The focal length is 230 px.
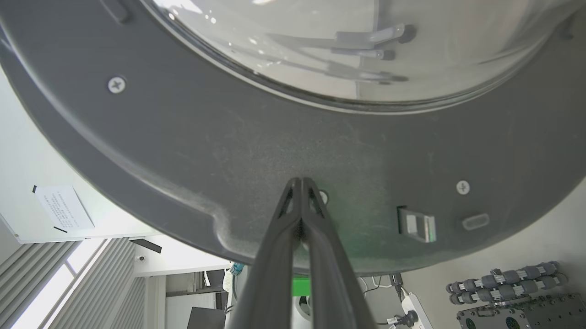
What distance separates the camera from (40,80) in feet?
0.404

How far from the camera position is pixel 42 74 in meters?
0.123
